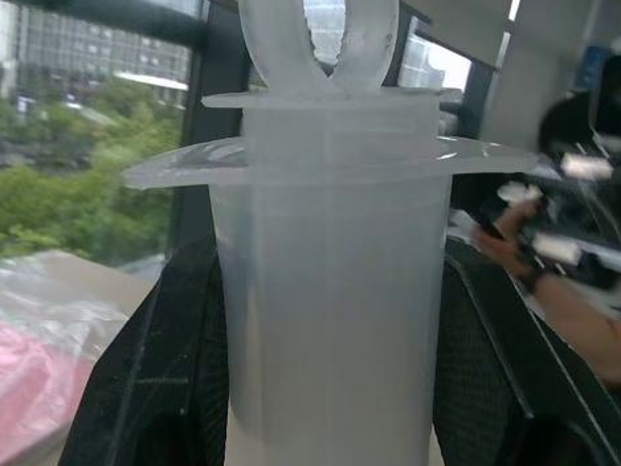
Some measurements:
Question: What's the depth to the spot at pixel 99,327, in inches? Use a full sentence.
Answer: The spot at pixel 99,327 has a depth from the camera of 18.9 inches.

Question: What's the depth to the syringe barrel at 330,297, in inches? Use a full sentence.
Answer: The syringe barrel at 330,297 has a depth from the camera of 2.9 inches.

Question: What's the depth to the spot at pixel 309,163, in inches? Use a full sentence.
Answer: The spot at pixel 309,163 has a depth from the camera of 2.7 inches.

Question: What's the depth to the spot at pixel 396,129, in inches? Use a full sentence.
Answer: The spot at pixel 396,129 has a depth from the camera of 2.7 inches.

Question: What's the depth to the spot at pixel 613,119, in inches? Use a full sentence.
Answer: The spot at pixel 613,119 has a depth from the camera of 7.9 inches.

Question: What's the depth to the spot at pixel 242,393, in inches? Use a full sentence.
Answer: The spot at pixel 242,393 has a depth from the camera of 3.3 inches.

